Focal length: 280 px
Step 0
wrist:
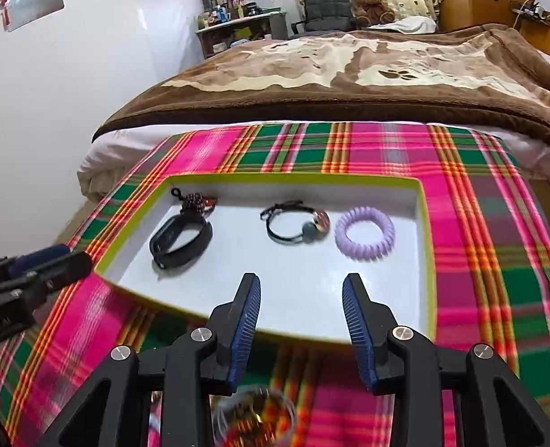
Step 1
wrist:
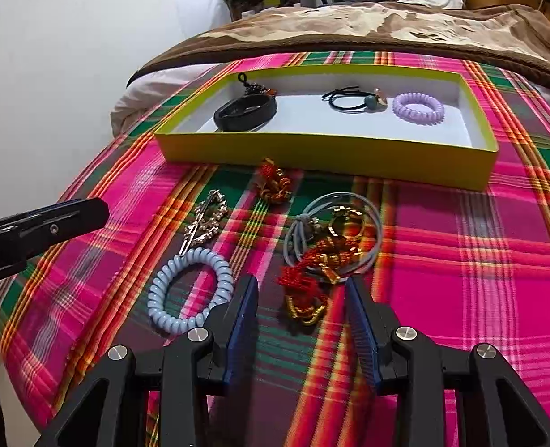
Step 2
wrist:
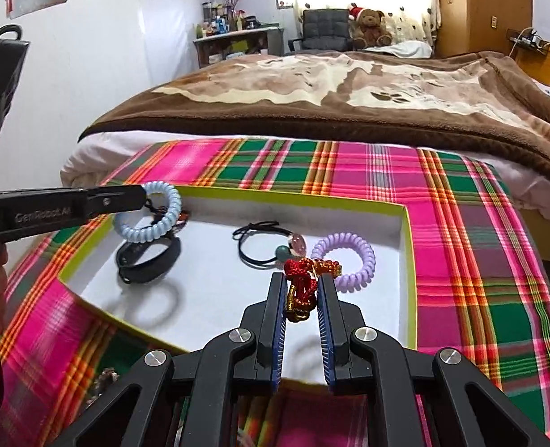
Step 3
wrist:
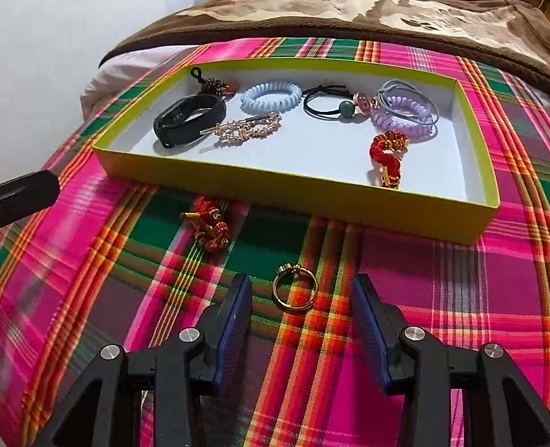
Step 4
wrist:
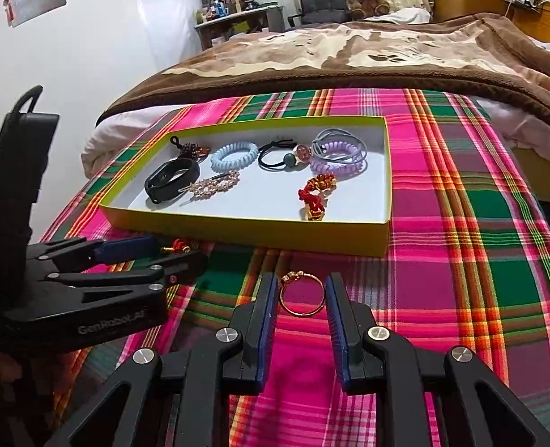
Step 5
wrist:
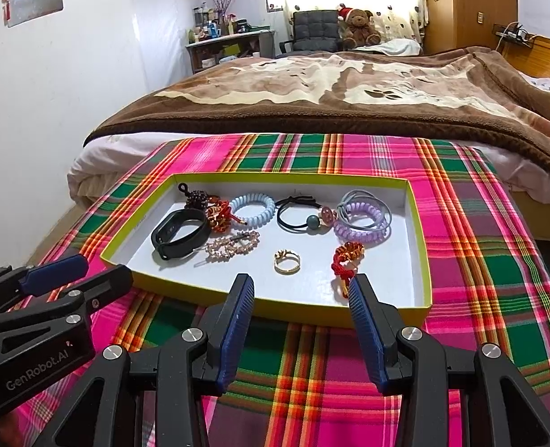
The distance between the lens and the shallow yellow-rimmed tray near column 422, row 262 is 7 inches.
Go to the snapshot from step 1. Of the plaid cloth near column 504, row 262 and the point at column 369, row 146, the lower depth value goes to the plaid cloth near column 504, row 262.
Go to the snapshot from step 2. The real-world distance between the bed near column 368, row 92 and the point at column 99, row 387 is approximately 38 inches.
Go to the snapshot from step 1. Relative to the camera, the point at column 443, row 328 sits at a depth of 4 inches.
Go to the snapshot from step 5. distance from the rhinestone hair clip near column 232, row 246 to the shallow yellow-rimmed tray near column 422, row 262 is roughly 7 inches
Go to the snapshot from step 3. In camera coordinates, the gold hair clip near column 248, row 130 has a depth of 8 inches.
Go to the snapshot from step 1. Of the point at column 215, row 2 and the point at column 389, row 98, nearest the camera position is the point at column 389, row 98.
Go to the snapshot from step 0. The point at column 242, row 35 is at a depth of 83 inches.
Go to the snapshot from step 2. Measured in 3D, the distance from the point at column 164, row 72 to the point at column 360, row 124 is 77 inches.
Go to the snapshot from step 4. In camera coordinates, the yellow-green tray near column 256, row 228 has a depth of 7 inches.
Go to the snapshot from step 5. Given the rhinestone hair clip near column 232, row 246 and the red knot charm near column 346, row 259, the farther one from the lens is the rhinestone hair clip.
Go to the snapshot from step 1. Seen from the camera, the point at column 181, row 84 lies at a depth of 24 inches.
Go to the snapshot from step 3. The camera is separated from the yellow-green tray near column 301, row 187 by 5 inches.
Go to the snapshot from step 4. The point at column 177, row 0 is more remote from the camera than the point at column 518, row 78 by 52 inches.
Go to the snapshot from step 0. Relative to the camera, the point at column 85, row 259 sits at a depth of 6 inches.
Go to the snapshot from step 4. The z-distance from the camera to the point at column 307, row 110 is 14 inches.
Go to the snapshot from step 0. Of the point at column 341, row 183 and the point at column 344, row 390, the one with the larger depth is the point at column 341, row 183.
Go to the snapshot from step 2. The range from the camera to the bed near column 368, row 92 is 31 inches.
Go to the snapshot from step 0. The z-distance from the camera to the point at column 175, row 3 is 65 inches.
